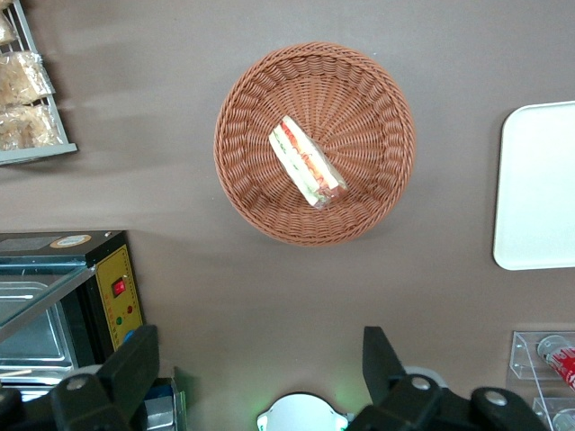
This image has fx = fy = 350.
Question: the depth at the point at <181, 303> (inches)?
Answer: Estimated at 26.6 inches.

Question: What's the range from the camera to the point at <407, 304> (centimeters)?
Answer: I'd estimate 62.9 centimeters.

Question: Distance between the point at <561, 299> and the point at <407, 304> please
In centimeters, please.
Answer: They're about 26.0 centimeters apart.

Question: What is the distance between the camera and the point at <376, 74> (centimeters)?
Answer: The camera is 46.8 centimeters from the point at <376, 74>.

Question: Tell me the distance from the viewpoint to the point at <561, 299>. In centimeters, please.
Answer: Roughly 59.8 centimeters.

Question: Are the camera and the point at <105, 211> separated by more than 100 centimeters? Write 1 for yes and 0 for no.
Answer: 0

